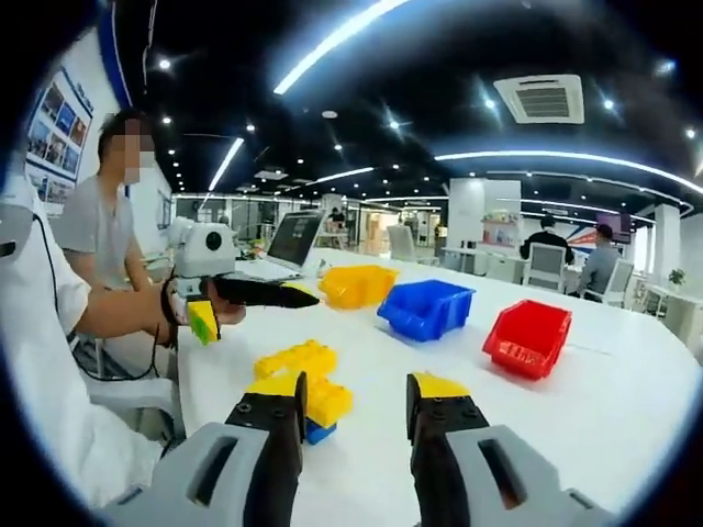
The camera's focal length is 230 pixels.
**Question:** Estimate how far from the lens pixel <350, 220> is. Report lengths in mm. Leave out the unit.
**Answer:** 5106

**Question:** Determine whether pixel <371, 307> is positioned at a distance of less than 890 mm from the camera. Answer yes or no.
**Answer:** Yes

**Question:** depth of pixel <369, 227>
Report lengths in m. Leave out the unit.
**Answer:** 5.012

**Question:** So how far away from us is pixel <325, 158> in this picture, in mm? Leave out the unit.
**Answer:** 4601

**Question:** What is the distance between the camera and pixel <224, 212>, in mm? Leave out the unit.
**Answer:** 5183

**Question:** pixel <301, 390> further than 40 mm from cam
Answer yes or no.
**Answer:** Yes

